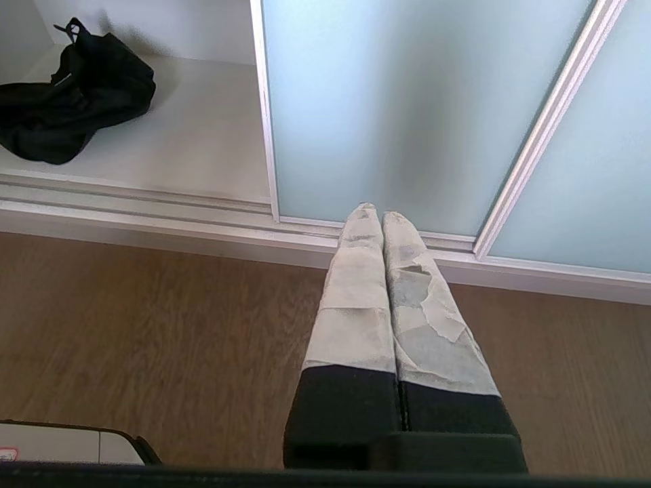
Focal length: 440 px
additional distance the spot at pixel (222, 80) beyond the spot at pixel (407, 99) - 519 mm
additional distance the spot at pixel (14, 184) beyond the spot at pixel (637, 451) - 195 mm
the spot at pixel (567, 234) depth value - 767 mm
